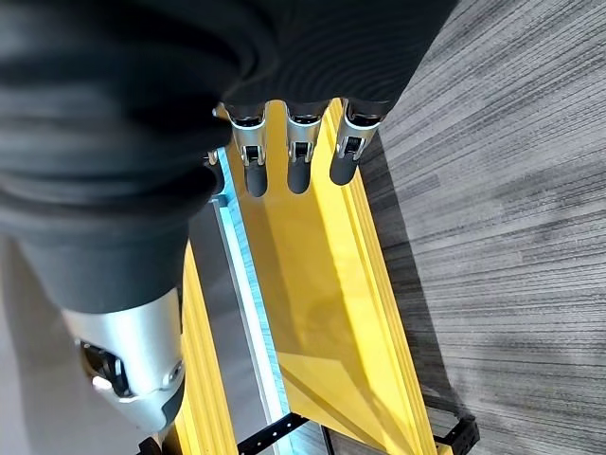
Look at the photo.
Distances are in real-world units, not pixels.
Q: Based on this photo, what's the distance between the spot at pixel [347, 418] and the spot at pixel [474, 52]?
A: roughly 26.7 inches
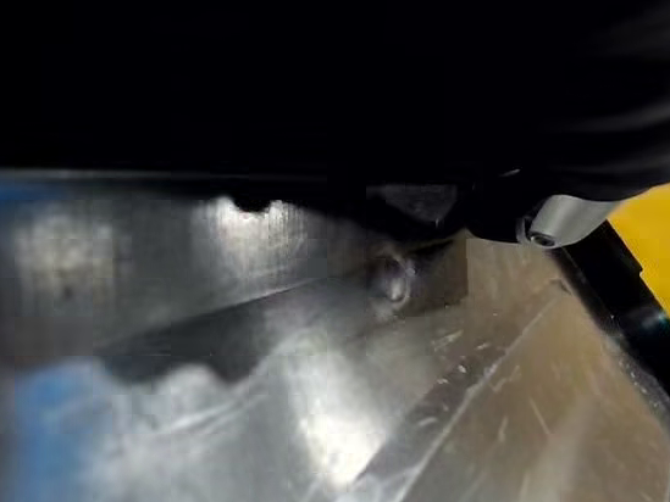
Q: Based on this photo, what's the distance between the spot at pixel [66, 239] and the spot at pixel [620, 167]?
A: roughly 5.3 inches
